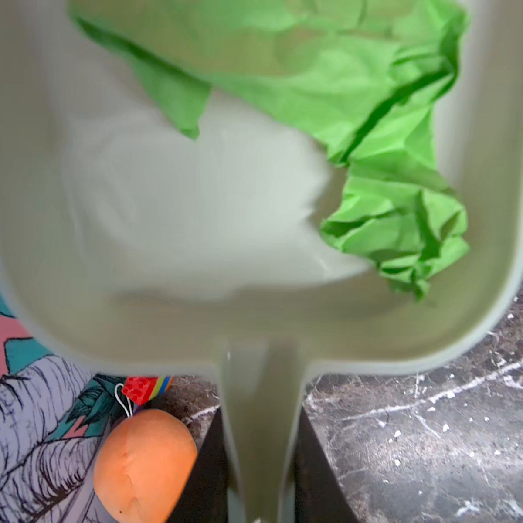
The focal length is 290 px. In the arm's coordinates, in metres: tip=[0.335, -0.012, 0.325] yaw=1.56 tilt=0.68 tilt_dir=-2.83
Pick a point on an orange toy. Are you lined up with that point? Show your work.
Orange toy: pixel (148, 453)
Where the gripper would land if lowered straight down: (314, 335)
Gap right in the image ≈ -0.191 m
Gap up in the image ≈ -0.121 m
Image right, in the arm's axes = (cos(yaw), sin(yaw)) = (cos(1.56), sin(1.56)) = (0.011, 1.000)
Image up, in the arm's axes = (-sin(yaw), cos(yaw)) = (-1.000, 0.011)
Move = gap right × image right + gap up × image up = -0.191 × (0.011, 1.000) + (-0.121) × (-1.000, 0.011) = (0.119, -0.192) m
Target = tip + move = (0.335, -0.012) + (0.119, -0.192) = (0.454, -0.204) m
Length of the move = √(0.119² + (-0.192)²) = 0.226 m
Lined up (within 0.02 m)? 0.226 ≥ 0.02, so no
